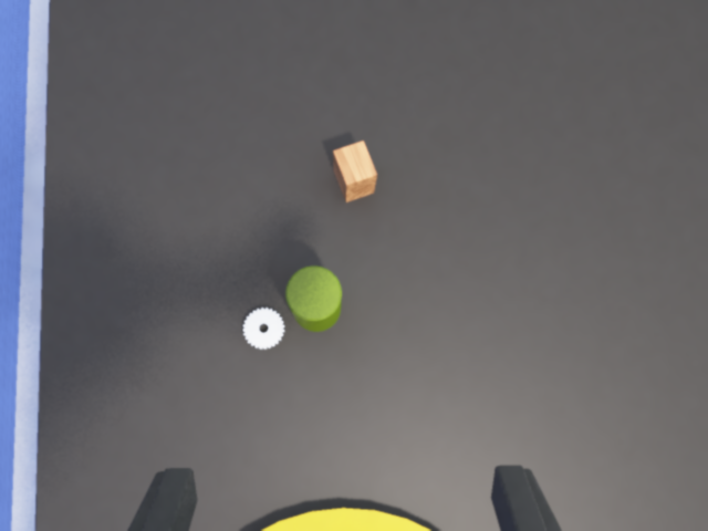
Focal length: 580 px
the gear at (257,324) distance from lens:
16.4 inches
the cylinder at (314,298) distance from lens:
14.6 inches
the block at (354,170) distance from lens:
16.4 inches
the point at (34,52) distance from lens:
45.9 inches
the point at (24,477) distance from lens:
38.8 inches
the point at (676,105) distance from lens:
18.8 inches
